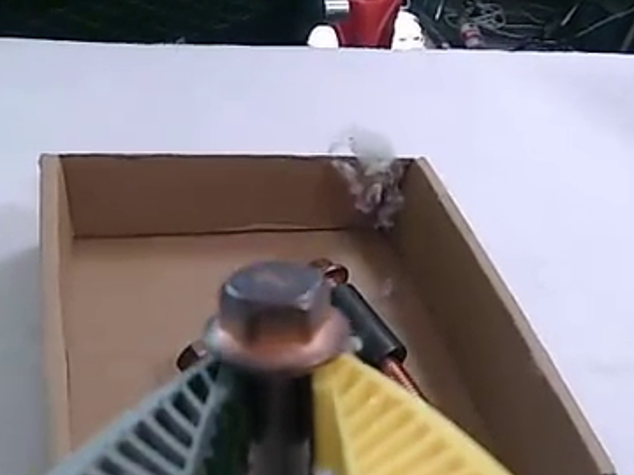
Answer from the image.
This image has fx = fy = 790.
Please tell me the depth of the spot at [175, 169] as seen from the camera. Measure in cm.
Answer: The camera is 36.1 centimeters from the spot at [175, 169].
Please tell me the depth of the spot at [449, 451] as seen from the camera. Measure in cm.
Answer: The camera is 9.9 centimeters from the spot at [449, 451].
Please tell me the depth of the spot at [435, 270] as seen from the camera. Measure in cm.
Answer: The camera is 39.1 centimeters from the spot at [435, 270].
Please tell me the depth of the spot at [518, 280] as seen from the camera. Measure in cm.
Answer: The camera is 44.2 centimeters from the spot at [518, 280].
